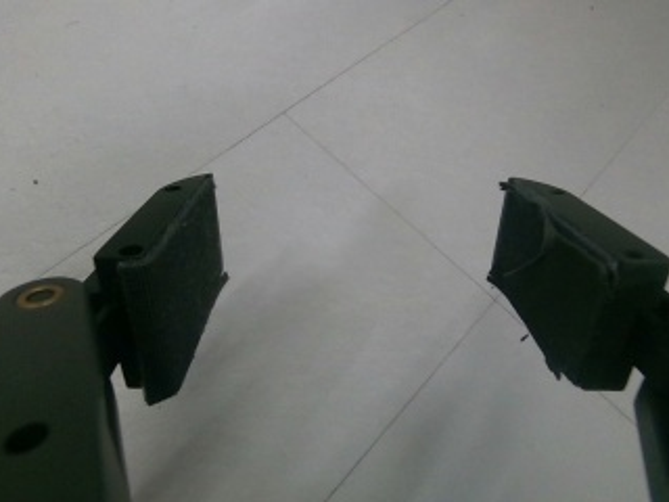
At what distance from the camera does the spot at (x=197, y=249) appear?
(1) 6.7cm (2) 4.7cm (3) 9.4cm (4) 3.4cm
3
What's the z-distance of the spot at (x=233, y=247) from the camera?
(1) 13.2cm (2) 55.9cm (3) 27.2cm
1
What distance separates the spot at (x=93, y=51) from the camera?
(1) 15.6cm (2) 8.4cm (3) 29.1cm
1
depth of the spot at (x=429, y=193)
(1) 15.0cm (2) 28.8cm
1
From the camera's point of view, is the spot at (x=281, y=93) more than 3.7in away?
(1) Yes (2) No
1
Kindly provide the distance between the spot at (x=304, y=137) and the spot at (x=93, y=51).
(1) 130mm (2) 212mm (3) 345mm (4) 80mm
4
